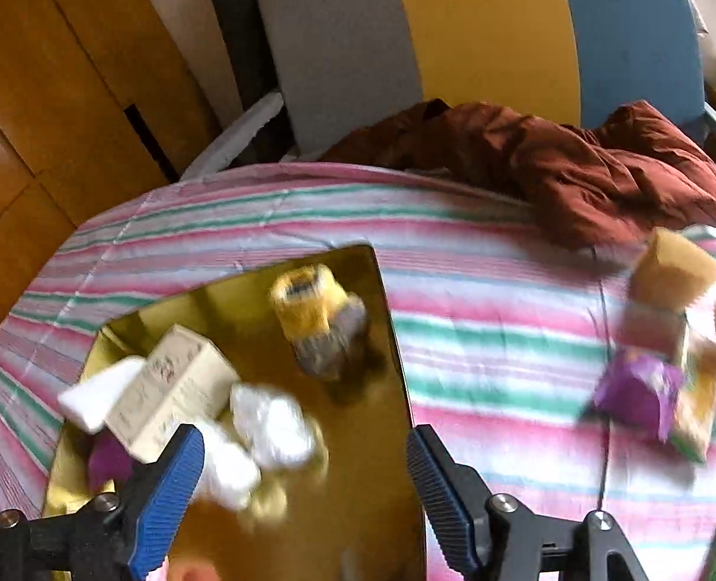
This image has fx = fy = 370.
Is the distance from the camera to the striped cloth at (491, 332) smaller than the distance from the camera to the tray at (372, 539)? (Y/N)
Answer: N.
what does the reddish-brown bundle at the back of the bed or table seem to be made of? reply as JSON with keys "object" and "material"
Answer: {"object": "reddish-brown bundle", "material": "fabric"}
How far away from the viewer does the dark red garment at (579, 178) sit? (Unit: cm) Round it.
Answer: About 27 cm.
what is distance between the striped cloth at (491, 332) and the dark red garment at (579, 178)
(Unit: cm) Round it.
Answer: About 16 cm.
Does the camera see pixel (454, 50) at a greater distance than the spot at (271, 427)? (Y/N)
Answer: Y.
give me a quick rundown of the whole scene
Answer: A gold-coloured tray sits on a striped pink, green and white cloth, holding a pale box, some crumpled whitish items and a yellow and grey bundle. More small items, including a purple one and a tan block, lie on the cloth to the right. Behind them are a crumpled reddish-brown fabric, a grey, yellow and blue panelled backrest, and wooden panels on the left.
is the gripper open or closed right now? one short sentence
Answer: The gripper is open.
